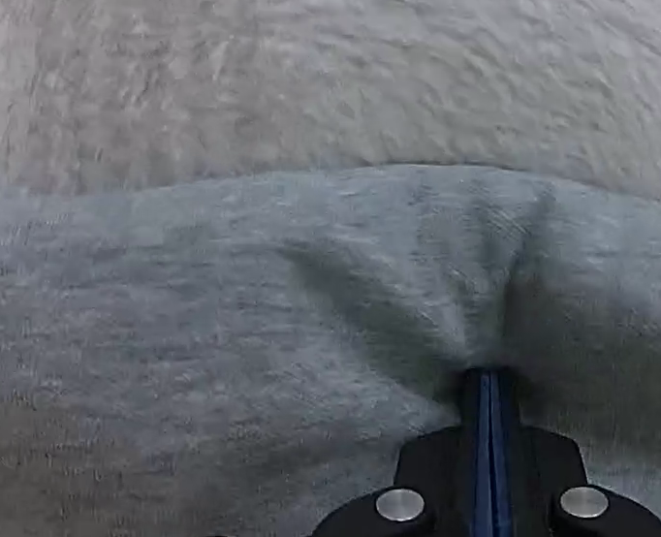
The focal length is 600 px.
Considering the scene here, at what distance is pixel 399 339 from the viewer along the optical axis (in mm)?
112

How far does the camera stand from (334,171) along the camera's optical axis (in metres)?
0.118

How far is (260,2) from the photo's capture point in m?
0.119

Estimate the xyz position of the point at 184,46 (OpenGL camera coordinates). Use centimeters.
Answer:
(-3.4, 4.7, -12.1)

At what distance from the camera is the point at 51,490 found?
4.80 inches

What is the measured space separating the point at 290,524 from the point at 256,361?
0.117 feet

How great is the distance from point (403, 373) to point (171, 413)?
0.160 ft

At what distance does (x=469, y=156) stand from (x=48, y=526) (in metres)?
0.130

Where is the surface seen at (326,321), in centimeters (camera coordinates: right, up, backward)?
(-0.1, -1.0, -11.4)

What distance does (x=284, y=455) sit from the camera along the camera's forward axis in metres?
0.116

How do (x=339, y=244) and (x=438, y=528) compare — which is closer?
(x=438, y=528)

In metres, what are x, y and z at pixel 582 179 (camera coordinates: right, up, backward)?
(0.052, 0.019, -0.115)

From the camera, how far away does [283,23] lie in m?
0.119

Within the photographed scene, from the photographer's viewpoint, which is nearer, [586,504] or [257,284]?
[586,504]

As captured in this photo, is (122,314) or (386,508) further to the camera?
(122,314)

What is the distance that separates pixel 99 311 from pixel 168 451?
1.25 inches

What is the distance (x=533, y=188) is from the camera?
109 mm

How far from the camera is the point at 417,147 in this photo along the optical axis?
118 millimetres

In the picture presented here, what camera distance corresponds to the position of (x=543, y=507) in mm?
79

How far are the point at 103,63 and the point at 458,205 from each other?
8.4 centimetres

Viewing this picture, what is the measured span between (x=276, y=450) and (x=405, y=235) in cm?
5.0
